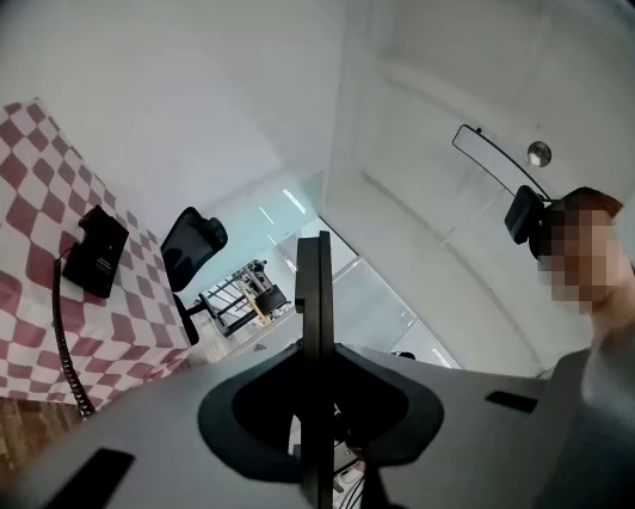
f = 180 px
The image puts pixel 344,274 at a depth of 2.41 m.
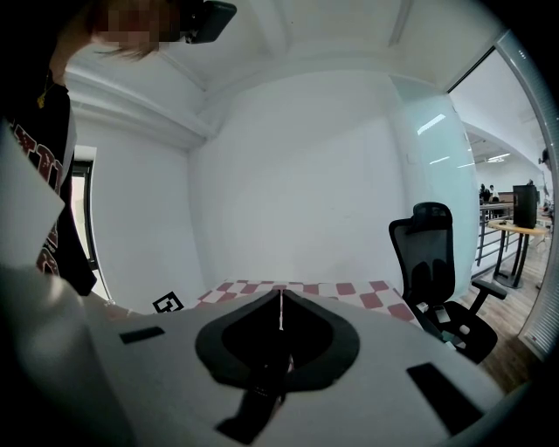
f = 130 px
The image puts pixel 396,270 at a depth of 0.91 m.
